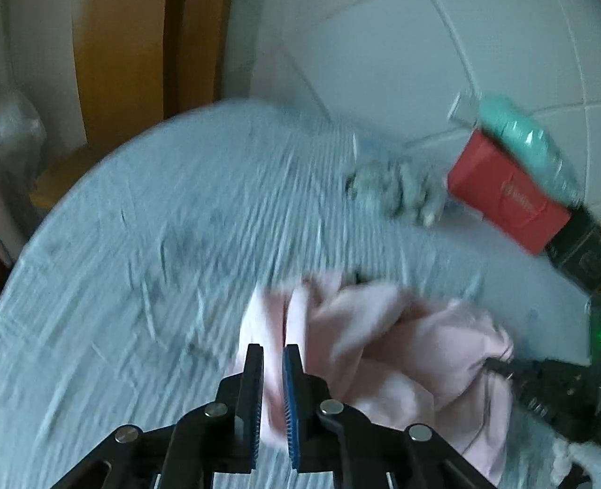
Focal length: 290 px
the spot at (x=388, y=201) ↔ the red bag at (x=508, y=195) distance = 12.1 in
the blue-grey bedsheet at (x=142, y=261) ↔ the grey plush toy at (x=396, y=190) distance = 13.7 in
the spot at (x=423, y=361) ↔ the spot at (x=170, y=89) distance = 27.6 in
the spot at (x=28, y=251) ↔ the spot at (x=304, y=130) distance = 21.4 in
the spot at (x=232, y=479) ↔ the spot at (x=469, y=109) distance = 28.9 in
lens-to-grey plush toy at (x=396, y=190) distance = 15.9 in
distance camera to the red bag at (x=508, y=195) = 18.7 in
